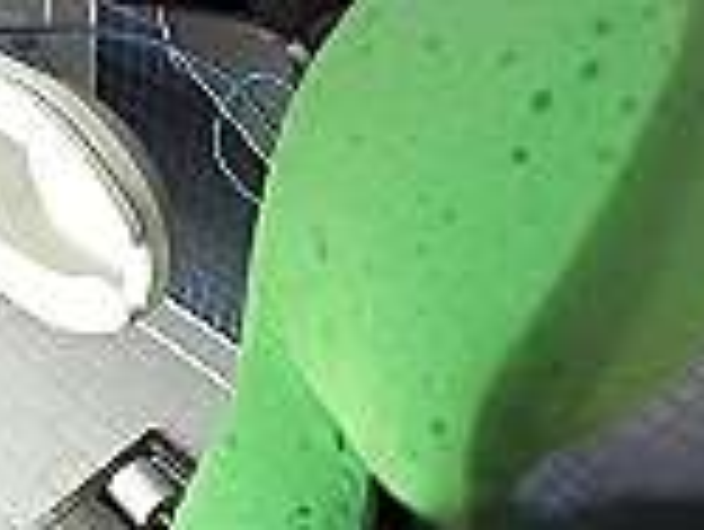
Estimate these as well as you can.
Query: From the camera's point of view, is the point at (228, 149) more than 20 in away?
Result: Yes
Query: Quick one: depth of the point at (644, 459)?
Result: 31.0 in
Query: Let me know the depth of the point at (194, 250).
Result: 44.3 in
